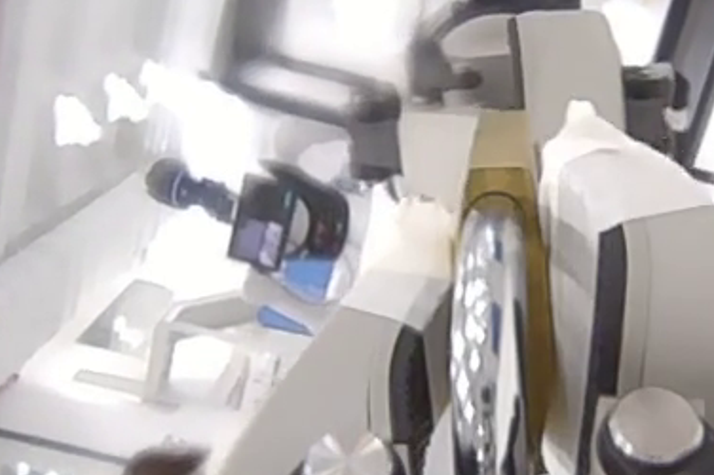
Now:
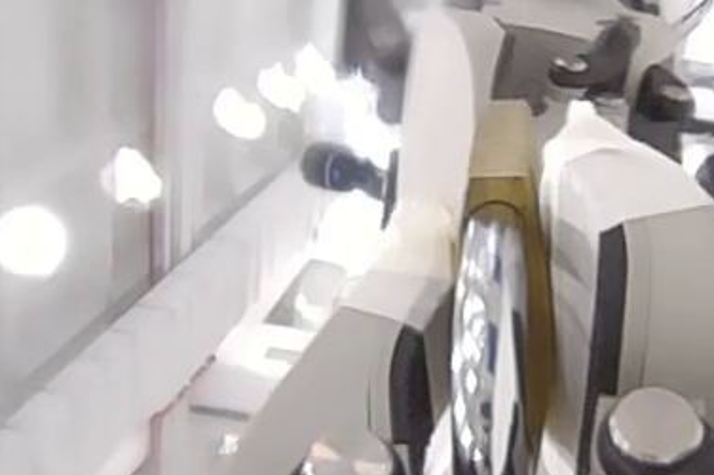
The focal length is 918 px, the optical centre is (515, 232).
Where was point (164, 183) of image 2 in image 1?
out of view
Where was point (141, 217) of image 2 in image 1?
out of view
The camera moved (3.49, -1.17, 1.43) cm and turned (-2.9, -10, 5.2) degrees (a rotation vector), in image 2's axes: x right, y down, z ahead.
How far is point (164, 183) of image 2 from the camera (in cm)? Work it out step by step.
Match in image 1: out of view, so can't triangulate
Depth ~ 568.7 cm
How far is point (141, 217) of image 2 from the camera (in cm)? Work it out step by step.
Match in image 1: out of view, so can't triangulate
Depth ~ 566.8 cm
